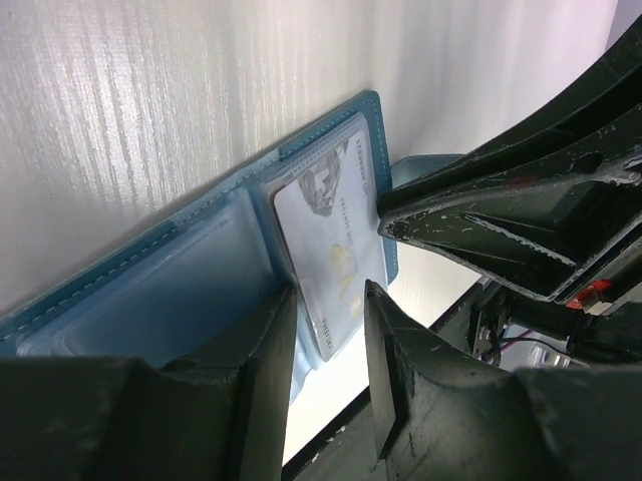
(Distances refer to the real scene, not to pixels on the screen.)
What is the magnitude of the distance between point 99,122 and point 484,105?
0.791ft

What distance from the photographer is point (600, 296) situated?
0.154 metres

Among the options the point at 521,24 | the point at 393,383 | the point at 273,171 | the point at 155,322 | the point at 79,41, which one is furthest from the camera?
the point at 521,24

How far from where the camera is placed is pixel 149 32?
94 mm

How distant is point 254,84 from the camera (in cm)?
12.1

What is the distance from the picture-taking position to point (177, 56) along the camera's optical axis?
0.101m

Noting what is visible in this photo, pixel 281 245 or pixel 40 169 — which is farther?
pixel 281 245

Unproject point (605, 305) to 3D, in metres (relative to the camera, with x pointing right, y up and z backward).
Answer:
(0.110, -0.025, -0.153)

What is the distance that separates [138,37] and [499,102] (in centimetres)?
25.8

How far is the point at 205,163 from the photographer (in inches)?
4.53

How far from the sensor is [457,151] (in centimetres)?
24.9

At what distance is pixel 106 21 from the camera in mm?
87

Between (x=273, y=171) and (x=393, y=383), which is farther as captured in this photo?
(x=273, y=171)

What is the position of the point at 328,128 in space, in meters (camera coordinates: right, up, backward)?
(0.001, 0.042, -0.148)

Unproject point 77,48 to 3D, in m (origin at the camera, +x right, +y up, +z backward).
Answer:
(-0.054, 0.042, -0.084)

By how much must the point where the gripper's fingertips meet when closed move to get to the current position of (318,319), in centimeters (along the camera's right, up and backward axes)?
(-0.4, -1.4, -1.6)

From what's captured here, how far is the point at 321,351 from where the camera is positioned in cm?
17.4

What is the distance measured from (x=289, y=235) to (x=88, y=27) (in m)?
0.080

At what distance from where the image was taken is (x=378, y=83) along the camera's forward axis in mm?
167

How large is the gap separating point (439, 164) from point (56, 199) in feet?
0.504

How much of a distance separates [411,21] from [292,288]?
0.130m

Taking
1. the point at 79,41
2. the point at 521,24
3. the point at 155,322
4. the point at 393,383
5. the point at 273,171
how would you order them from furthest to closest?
the point at 521,24, the point at 273,171, the point at 155,322, the point at 79,41, the point at 393,383

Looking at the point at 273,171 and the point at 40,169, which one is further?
the point at 273,171

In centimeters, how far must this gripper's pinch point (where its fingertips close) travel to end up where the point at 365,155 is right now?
5.9

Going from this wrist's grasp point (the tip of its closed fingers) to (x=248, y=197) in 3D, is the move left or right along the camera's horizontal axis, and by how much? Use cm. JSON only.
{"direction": "left", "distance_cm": 2.6}

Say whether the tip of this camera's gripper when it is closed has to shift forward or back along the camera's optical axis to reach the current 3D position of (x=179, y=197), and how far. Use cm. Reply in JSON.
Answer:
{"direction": "back", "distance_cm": 3.8}

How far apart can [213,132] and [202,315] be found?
56 millimetres
